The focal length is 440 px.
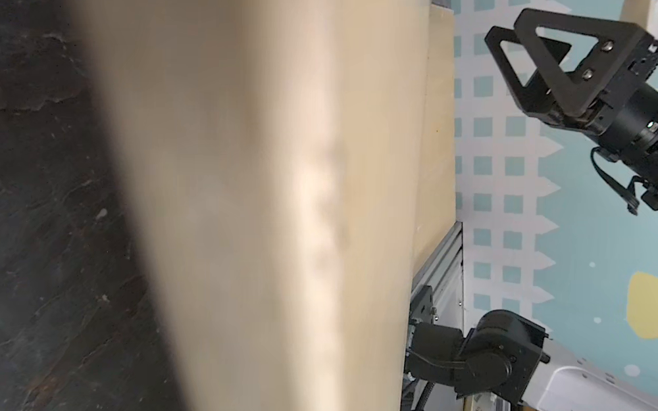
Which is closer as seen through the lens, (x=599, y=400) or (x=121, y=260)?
(x=121, y=260)

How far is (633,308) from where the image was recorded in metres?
0.683

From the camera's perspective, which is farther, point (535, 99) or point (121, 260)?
point (535, 99)

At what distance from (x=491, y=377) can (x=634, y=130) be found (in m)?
0.242

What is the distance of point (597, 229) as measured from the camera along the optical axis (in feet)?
2.211

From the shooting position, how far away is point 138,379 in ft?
0.667

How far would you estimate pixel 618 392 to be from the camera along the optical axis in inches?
15.04

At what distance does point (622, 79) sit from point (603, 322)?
52.0 centimetres

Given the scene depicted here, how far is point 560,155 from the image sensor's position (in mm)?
667

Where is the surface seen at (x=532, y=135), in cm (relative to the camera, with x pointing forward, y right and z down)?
(67.8, 31.2, -9.9)

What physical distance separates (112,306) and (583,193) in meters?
0.681

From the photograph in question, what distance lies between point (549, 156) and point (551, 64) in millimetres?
377

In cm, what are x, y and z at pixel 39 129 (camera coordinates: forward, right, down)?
(16.1, -10.5, -2.6)

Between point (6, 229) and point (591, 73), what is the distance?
1.212 feet

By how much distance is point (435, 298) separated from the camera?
2.091 feet

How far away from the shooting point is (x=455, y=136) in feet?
2.393

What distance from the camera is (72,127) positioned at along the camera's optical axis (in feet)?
0.564

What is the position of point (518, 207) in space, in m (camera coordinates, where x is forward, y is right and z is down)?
(0.718, 0.310, 0.004)

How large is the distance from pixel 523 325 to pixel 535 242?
29.3 centimetres

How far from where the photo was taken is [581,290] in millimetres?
711
